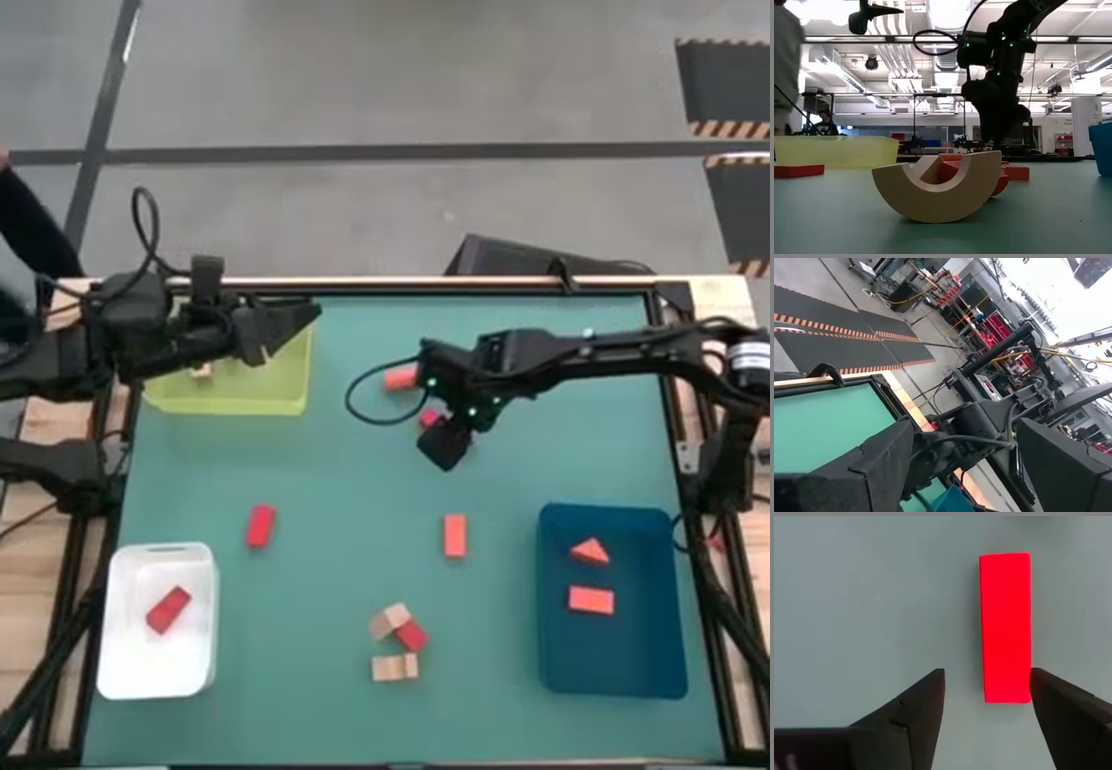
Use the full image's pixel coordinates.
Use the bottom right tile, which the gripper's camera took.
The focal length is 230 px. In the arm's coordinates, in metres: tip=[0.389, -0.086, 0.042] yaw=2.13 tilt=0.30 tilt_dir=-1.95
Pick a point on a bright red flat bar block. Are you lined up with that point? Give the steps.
Bright red flat bar block: pixel (1005, 627)
Spot straight below the gripper: (998, 663)
Offset right in the picture: about 0.004 m
Offset up in the picture: about 0.023 m
Picture right, in the arm's axes = (cos(yaw), sin(yaw)) = (cos(2.13), sin(2.13)) = (-0.531, 0.848)
Picture up, in the arm's axes = (-sin(yaw), cos(yaw)) = (-0.848, -0.531)
Move = offset right * picture right + offset up * picture up = 0.004 * (-0.531, 0.848) + 0.023 * (-0.848, -0.531) = (-0.022, -0.009) m
Goal = tip + move = (0.389, -0.086) + (-0.022, -0.009) = (0.367, -0.095) m
Distance to move = sqrt((-0.022)^2 + (-0.009)^2) = 0.024 m
Lined up (within 0.02 m)? 0.024 >= 0.02, so no
